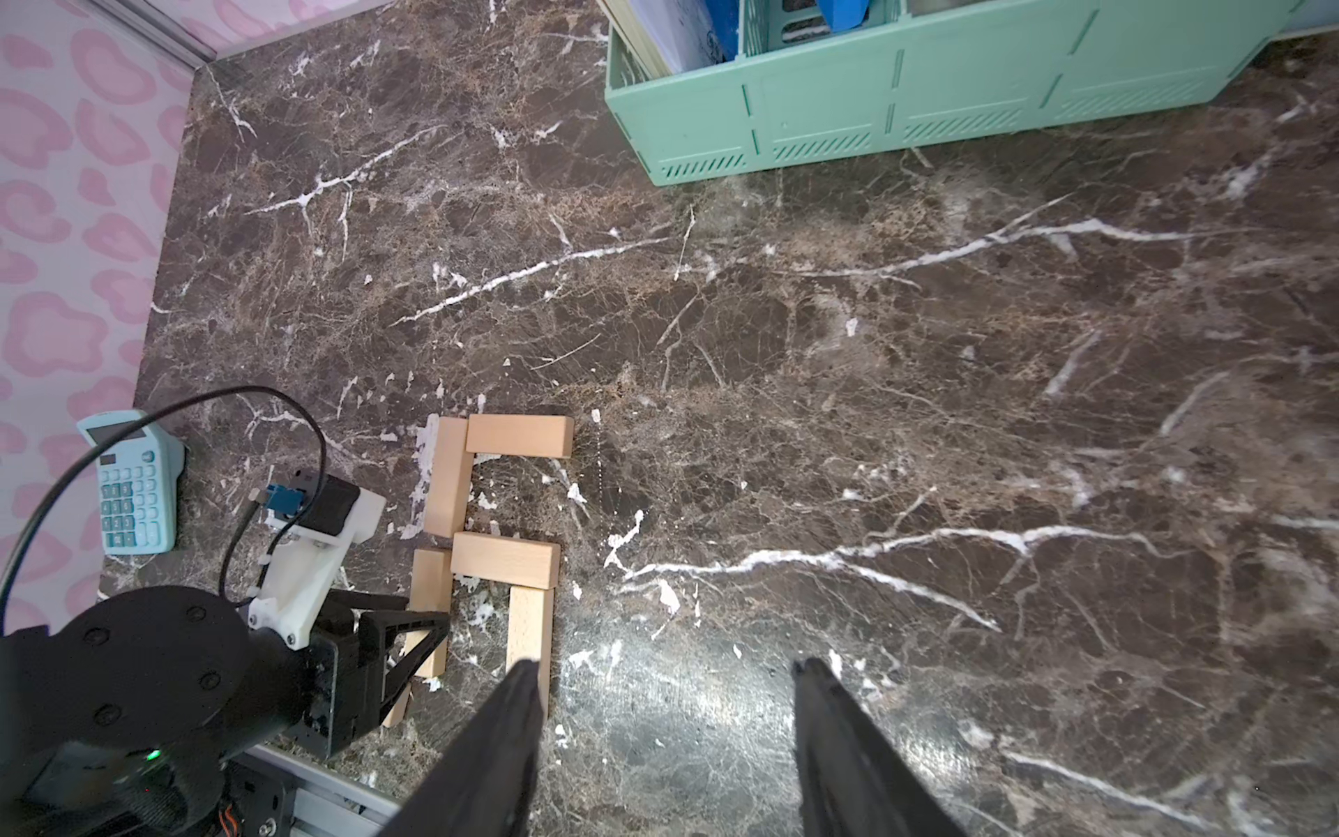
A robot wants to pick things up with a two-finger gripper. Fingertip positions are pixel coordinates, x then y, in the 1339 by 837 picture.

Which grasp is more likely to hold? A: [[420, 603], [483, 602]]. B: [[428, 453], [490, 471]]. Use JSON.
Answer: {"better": "B", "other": "misses"}

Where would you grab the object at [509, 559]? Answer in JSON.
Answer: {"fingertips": [[476, 588], [493, 518]]}

